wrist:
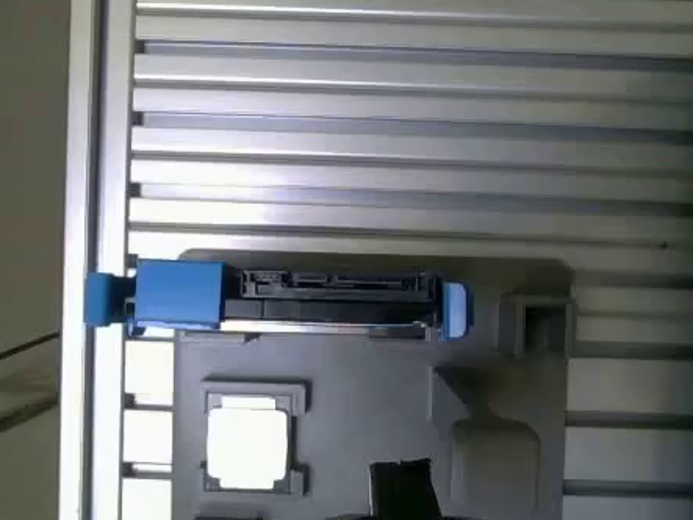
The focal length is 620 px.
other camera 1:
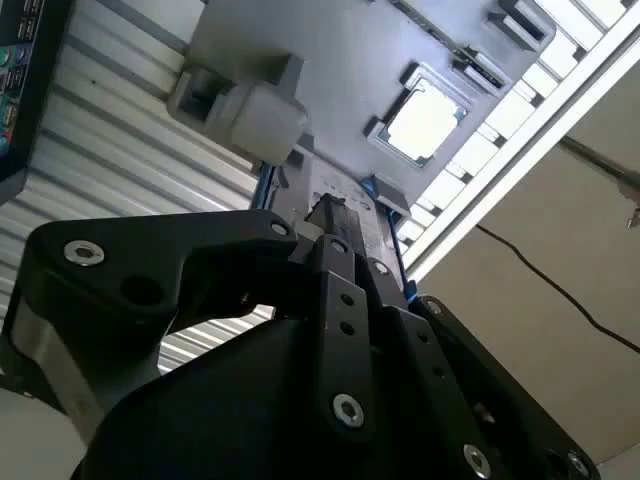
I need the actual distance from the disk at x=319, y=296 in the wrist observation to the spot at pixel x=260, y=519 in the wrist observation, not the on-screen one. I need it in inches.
7.7 inches.
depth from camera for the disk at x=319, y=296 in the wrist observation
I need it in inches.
7.5 inches.
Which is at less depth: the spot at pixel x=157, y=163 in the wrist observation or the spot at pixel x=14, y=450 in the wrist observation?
The spot at pixel x=157, y=163 in the wrist observation.
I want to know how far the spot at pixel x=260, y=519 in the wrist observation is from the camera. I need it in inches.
13.1 inches.
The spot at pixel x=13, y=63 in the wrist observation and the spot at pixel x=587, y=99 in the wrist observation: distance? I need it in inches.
46.4 inches.
